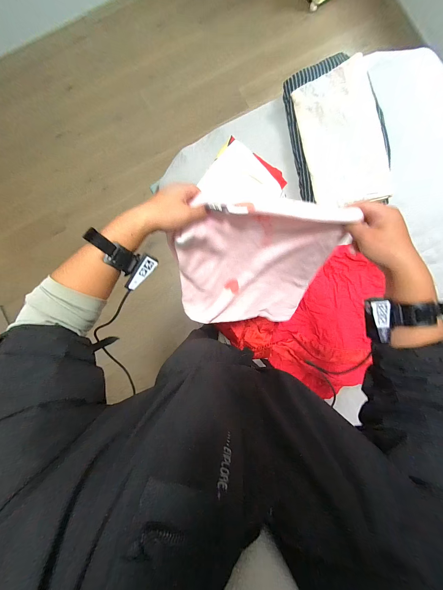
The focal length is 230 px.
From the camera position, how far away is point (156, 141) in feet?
5.466

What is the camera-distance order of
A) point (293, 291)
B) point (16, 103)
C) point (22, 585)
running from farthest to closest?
point (16, 103) → point (293, 291) → point (22, 585)

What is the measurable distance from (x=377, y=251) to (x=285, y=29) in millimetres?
2301

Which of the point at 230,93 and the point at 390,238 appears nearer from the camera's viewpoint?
the point at 390,238

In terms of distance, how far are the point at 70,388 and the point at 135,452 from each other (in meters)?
0.115

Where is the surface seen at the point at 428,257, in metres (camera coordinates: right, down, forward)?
(1.033, -0.185, 1.158)

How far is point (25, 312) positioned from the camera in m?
0.323

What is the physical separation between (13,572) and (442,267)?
5.252 ft

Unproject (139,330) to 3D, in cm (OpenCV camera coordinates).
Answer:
(-60.0, 26.2, 169.3)

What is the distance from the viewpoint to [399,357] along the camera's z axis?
0.349 m

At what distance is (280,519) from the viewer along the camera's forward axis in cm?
18.8

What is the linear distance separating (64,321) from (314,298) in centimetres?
98.4

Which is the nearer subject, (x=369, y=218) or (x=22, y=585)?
(x=22, y=585)

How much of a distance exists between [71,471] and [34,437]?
5.3cm

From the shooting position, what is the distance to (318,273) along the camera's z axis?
1.073 m

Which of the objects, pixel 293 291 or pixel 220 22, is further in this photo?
pixel 220 22

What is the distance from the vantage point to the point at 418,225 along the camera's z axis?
3.696 ft

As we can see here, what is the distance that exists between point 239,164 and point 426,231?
0.987 metres

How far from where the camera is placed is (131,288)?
0.402 meters

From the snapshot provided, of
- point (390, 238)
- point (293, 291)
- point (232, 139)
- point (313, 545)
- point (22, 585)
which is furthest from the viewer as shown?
point (232, 139)

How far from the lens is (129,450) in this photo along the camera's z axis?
0.223m

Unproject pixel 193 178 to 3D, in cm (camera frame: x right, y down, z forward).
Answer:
(-12.7, -53.2, 105.7)

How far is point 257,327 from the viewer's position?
100.2 centimetres
